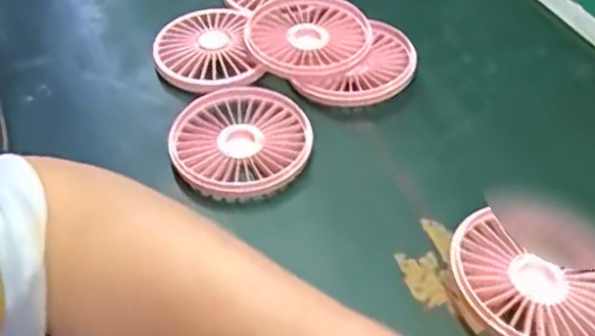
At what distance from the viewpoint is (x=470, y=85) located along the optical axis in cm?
48.2

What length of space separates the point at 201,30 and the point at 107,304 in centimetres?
27.2

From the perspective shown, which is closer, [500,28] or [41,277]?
[41,277]

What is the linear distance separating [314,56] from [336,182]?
0.361 feet

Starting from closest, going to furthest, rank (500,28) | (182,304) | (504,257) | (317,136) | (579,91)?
(182,304), (504,257), (317,136), (579,91), (500,28)

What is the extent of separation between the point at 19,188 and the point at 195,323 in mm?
97

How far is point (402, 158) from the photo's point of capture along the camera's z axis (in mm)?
442

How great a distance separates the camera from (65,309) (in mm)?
284

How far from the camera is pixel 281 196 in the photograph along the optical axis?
0.413 meters

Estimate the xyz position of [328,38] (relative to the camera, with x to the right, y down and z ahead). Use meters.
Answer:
(0.022, -0.092, 0.486)

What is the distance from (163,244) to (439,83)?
0.924 feet

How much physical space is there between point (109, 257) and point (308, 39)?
26.8 cm

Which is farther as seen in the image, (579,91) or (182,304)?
(579,91)

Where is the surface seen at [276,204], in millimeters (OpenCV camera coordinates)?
(-13, 22, 412)

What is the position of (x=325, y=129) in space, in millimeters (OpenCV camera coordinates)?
(17, -25, 444)

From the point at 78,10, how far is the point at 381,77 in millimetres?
259

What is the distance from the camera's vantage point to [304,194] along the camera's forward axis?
41.6 centimetres

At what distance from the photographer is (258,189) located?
40.4cm

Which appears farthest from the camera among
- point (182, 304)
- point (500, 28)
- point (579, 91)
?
point (500, 28)

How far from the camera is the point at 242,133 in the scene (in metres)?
0.439

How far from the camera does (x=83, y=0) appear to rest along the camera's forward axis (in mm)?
556

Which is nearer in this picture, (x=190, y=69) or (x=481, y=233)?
(x=481, y=233)

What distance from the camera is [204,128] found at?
1.454 feet
